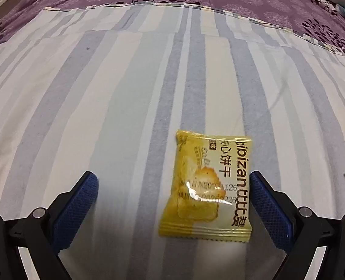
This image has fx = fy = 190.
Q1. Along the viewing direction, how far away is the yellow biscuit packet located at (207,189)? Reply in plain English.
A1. The z-distance from the camera to the yellow biscuit packet located at (207,189) is 4.4 inches.

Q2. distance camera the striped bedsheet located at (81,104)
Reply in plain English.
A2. Measured from the camera, the striped bedsheet located at (81,104) is 5.9 inches away.

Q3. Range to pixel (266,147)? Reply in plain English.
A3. Seen from the camera, pixel (266,147) lies at a depth of 5.1 inches.

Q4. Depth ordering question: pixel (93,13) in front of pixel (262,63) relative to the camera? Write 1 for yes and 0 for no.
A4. 0

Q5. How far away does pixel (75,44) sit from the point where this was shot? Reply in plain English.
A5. Pixel (75,44) has a depth from the camera of 7.7 inches.

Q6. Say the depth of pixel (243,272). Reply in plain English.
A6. From the viewpoint of this photo, pixel (243,272) is 3.5 inches away.

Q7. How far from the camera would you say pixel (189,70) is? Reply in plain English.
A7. By my estimate, pixel (189,70) is 6.8 inches from the camera.

